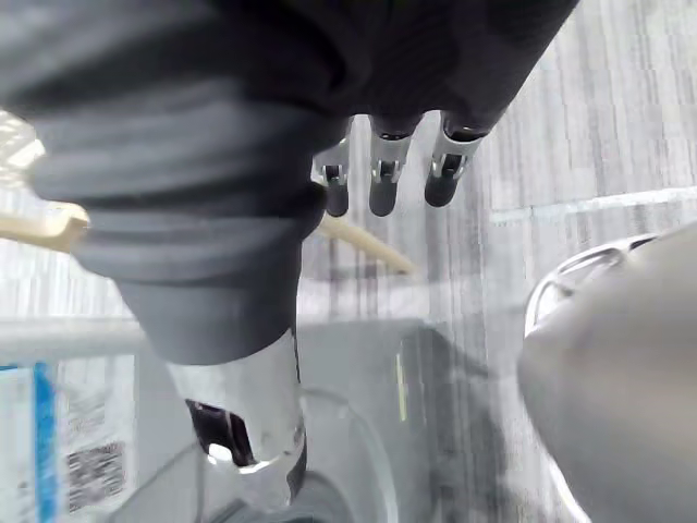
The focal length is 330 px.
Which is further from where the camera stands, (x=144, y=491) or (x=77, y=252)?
(x=144, y=491)

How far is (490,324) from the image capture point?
0.55 metres

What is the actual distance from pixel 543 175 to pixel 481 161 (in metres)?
0.10

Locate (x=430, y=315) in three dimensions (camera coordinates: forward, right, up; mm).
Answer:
(592, 165, -72)

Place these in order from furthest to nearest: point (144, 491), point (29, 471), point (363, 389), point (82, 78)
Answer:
1. point (363, 389)
2. point (144, 491)
3. point (29, 471)
4. point (82, 78)

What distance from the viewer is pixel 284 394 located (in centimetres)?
6.5

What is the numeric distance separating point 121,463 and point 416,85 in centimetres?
17.2

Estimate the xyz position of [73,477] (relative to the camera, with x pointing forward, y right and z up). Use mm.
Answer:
(119, -96, -74)

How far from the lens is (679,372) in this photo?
12.1 centimetres

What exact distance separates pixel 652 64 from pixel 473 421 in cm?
61.7

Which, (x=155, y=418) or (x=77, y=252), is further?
(x=155, y=418)

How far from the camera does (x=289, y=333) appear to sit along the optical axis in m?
0.06

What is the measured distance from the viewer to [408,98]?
3.29 inches

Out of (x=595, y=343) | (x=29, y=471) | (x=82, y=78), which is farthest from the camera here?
(x=595, y=343)

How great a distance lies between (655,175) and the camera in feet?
1.56

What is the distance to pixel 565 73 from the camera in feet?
1.76

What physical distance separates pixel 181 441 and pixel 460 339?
19.57 inches

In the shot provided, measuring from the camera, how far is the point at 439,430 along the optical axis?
56.8cm

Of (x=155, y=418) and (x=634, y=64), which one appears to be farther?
(x=634, y=64)

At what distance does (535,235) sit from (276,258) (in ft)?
1.92

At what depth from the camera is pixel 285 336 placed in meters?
0.06

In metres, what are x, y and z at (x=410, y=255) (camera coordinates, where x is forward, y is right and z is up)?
(0.619, 0.134, 0.037)

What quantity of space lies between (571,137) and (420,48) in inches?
23.81
